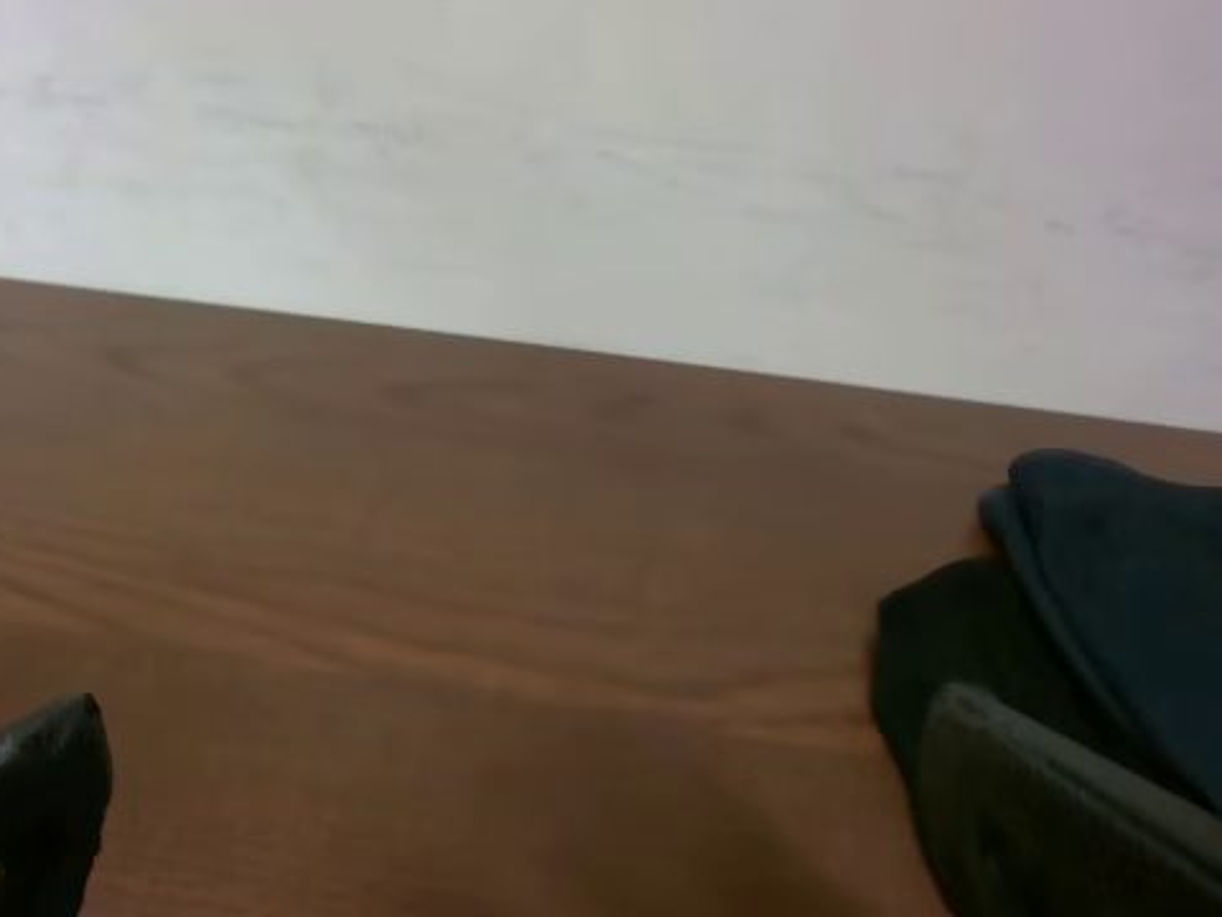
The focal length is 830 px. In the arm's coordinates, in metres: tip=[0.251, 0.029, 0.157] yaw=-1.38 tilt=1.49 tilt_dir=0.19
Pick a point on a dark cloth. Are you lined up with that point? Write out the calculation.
Dark cloth: at (1172, 574)
Spot straight below the gripper: below the image
Offset right in the image ≈ 0.288 m
Offset up in the image ≈ 0.215 m
Image right, in the arm's axes = (cos(yaw), sin(yaw)) = (cos(-1.38), sin(-1.38)) = (0.190, -0.982)
Image up, in the arm's axes = (-sin(yaw), cos(yaw)) = (0.982, 0.190)
Move = offset right × image right + offset up × image up = 0.288 × (0.190, -0.982) + 0.215 × (0.982, 0.190) = (0.266, -0.242) m
Target = tip + move = (0.251, 0.029) + (0.266, -0.242) = (0.517, -0.213) m
Distance to move = √(0.266² + (-0.242)²) = 0.360 m
Lined up (within 0.02 m)? 0.360 ≥ 0.02, so no
